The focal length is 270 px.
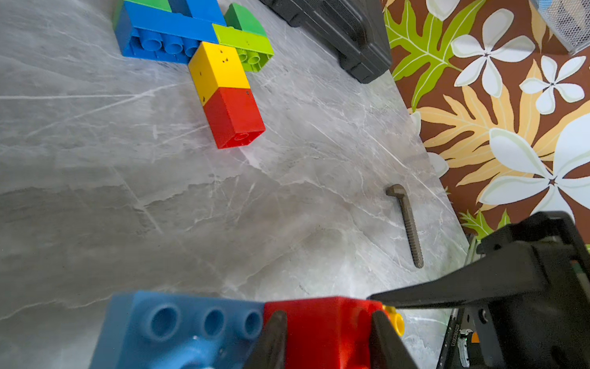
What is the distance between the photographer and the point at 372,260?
330 mm

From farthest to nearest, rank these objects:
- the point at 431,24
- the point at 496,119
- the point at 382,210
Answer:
the point at 431,24 → the point at 496,119 → the point at 382,210

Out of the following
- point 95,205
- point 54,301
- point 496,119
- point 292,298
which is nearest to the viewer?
point 54,301

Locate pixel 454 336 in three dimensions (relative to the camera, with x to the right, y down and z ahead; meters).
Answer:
(0.245, 0.217, 0.385)

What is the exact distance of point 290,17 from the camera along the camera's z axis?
13.99 inches

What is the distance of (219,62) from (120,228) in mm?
138

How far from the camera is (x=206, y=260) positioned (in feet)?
0.677

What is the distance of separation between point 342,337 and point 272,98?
0.262 meters

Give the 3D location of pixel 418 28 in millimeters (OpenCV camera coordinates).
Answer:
(283, -332, 570)

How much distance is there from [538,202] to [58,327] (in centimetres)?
72.3

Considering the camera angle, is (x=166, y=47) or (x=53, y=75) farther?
(x=166, y=47)

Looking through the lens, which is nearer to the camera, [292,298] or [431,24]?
[292,298]

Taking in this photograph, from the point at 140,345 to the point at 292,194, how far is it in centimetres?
20.3

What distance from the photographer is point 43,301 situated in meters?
0.152

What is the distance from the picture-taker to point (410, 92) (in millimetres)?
623

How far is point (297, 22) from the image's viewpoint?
36.2 cm

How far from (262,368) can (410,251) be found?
379mm

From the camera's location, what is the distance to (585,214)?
0.456 meters

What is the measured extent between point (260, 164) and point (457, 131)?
521mm

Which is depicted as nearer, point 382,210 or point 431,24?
point 382,210

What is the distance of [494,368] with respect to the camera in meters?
0.136

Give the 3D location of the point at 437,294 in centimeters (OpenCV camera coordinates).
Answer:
(6.9, 4.9, 12.2)

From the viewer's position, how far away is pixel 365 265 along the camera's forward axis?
0.319 metres
